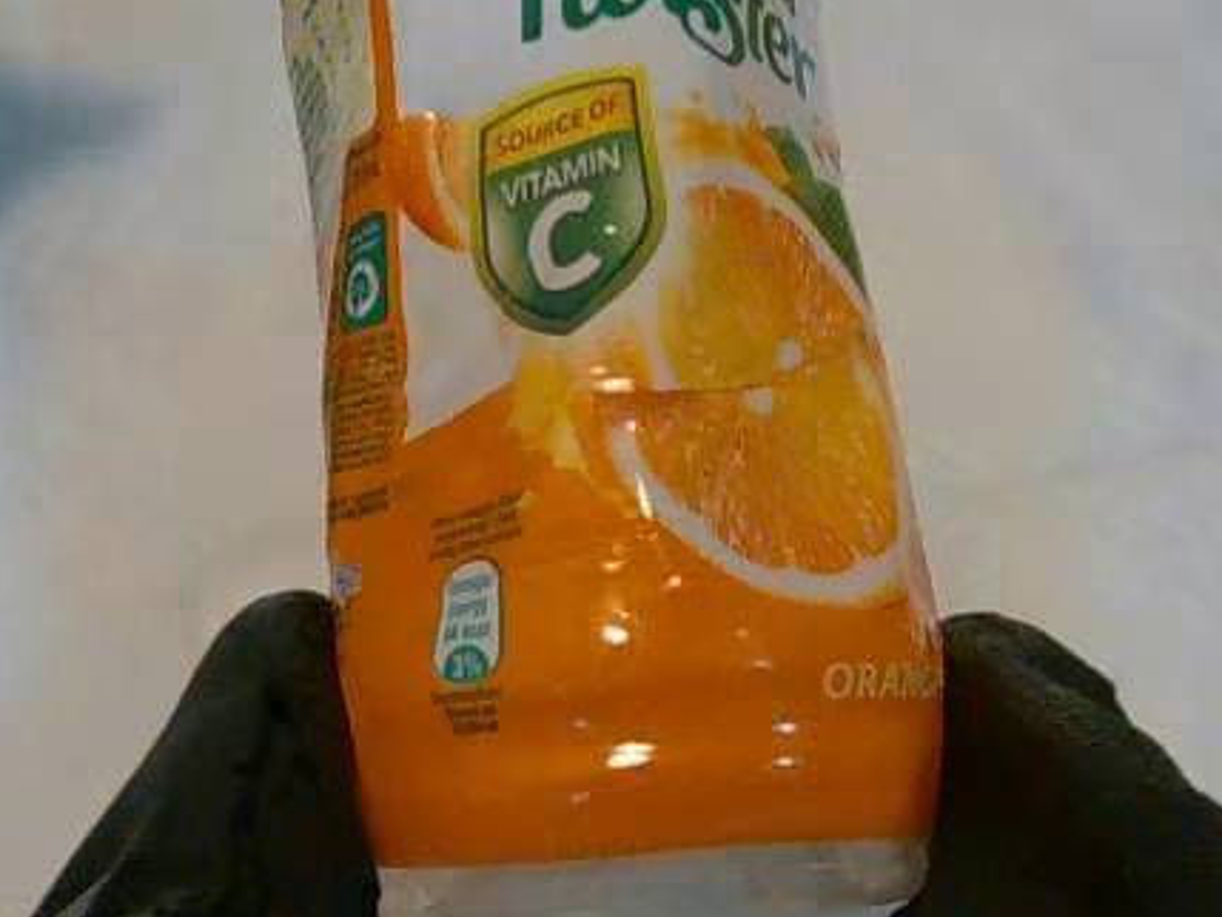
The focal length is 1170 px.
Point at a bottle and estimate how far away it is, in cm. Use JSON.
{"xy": [619, 454], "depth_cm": 8.0}
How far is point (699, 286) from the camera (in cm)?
8.4
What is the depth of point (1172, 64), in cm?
24.3
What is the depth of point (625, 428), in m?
0.080
